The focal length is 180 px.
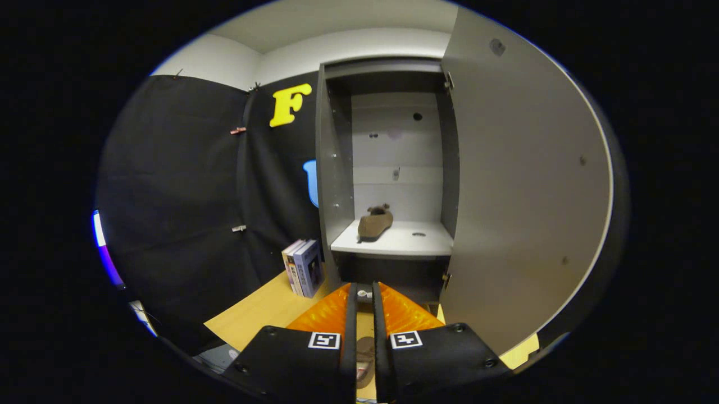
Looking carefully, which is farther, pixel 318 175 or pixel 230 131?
pixel 230 131

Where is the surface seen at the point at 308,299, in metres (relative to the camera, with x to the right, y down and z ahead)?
(-0.225, 0.416, 0.635)

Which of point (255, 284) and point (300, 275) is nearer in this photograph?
point (300, 275)

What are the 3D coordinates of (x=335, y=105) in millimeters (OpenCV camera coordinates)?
(-86, -362, 470)

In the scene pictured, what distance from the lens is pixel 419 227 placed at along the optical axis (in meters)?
0.589

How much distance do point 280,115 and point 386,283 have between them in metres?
1.059

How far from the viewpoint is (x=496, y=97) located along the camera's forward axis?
6.06 inches

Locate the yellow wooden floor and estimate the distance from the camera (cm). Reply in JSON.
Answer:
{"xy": [264, 311], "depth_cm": 51.6}

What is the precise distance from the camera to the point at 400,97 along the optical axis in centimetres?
56.6

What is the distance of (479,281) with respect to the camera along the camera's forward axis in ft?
0.780

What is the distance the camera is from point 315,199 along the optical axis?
0.904 meters

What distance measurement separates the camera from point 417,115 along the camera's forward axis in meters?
0.576

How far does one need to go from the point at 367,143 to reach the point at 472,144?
44.3cm

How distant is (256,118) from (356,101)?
0.659 meters

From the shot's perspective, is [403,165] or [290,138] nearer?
[403,165]

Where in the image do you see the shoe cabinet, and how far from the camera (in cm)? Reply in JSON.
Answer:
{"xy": [335, 168], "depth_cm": 50.8}

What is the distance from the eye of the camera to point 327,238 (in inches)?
18.22

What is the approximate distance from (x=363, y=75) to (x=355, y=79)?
1.74 inches

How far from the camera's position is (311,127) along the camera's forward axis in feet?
2.673

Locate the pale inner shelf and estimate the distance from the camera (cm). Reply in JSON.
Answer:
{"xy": [415, 242], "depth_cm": 46.0}
